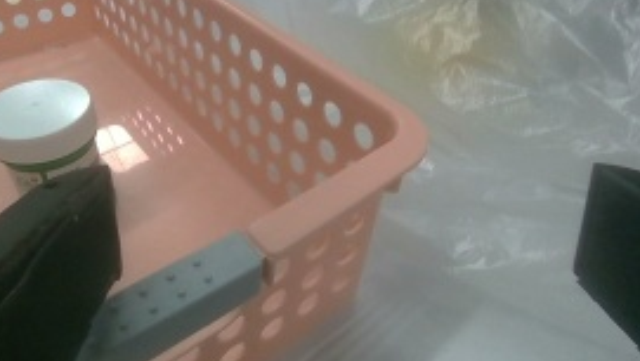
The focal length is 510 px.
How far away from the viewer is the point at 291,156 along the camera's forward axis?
0.670ft

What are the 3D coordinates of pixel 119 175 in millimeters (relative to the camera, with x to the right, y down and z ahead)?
(-97, -2, 242)

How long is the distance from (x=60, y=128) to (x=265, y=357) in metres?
0.109

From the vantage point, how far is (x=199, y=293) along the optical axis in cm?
10.2

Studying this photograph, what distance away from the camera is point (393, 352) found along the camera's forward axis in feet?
0.620

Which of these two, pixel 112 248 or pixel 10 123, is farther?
pixel 10 123

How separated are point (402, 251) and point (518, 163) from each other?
0.091 metres

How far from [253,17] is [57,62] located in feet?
0.607

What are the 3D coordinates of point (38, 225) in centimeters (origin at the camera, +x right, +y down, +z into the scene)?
(-3.8, 0.6, 6.8)

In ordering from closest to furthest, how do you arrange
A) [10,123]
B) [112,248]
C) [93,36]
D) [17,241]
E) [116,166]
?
[17,241] → [112,248] → [10,123] → [116,166] → [93,36]

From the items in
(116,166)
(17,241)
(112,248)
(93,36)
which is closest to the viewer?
(17,241)

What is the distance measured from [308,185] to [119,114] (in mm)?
135

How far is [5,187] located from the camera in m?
0.233

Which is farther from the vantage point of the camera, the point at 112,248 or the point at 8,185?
the point at 8,185

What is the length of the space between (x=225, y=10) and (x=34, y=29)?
18.5cm

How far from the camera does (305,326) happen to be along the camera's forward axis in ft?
0.603

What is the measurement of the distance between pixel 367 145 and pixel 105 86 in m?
0.198

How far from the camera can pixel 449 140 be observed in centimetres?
27.9

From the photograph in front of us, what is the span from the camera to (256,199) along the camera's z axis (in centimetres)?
23.5

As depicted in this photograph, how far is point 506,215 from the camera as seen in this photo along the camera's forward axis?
243mm

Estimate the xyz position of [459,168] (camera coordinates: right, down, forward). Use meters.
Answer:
(0.070, -0.006, 0.264)

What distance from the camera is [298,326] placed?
0.179 meters

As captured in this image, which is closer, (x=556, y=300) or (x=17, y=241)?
(x=17, y=241)
